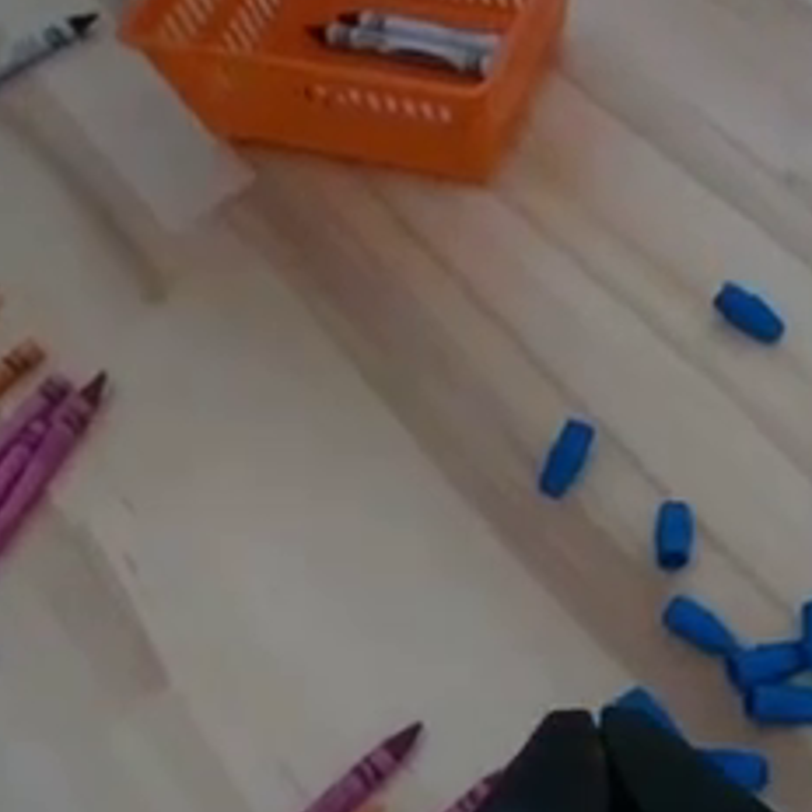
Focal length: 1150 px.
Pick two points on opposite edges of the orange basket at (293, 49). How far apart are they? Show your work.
Physical span ~ 15.0 cm
Opposite edges: (145, 49), (551, 49)
Apparent span = 551 - 145 = 406 px
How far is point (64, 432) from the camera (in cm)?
40.7
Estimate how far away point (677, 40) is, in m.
0.452
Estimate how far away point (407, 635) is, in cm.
35.8
